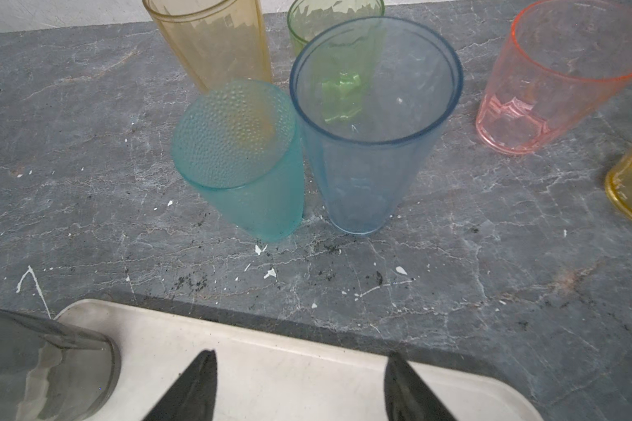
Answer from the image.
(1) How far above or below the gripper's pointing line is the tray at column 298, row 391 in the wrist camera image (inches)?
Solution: 4.7 in down
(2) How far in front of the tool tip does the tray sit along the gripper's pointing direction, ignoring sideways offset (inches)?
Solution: 2.5 in
